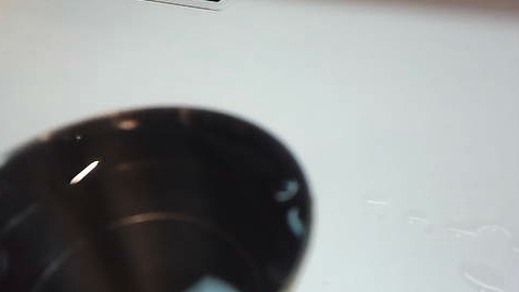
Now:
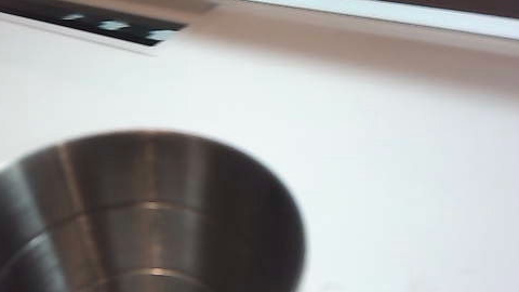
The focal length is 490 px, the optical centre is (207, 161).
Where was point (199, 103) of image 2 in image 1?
[265, 49]
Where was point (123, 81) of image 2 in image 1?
[187, 34]
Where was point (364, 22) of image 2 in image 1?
out of view
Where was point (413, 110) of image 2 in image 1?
[503, 44]
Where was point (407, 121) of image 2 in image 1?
[496, 55]
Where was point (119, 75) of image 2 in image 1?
[183, 28]
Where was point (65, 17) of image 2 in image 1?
out of view
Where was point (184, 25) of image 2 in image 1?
out of view
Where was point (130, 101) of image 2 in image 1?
[194, 50]
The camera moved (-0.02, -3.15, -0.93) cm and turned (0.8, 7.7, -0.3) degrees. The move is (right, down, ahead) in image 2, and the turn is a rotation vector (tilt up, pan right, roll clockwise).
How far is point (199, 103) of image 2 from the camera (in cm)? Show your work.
Same point in image 1: (265, 49)
Lens distortion: small
With the camera's turn undone = (265, 49) rotated by (-0.8, -7.7, 0.3) degrees = (199, 57)
Parallax in y = 57 - 103 = -46 px
Pixels from centre = 57 - 161 = -104 px
Depth = (focal length * move down - pixels from centre * move ahead) / parallax = (490 * (-3.15) - (-104) * (-0.93)) / (-46) = (-1543.5 - 96.72) / (-46) = -1640.22 / (-46) = 35.7 cm
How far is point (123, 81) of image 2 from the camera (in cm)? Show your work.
Same point in image 1: (187, 34)
Lens distortion: small
With the camera's turn undone = (187, 34) rotated by (-0.8, -7.7, 0.3) degrees = (121, 39)
Parallax in y = 39 - 81 = -42 px
Pixels from centre = 39 - 161 = -122 px
Depth = (focal length * move down - pixels from centre * move ahead) / parallax = (490 * (-3.15) - (-122) * (-0.93)) / (-42) = (-1543.5 - 113.46) / (-42) = -1656.96 / (-42) = 39.5 cm
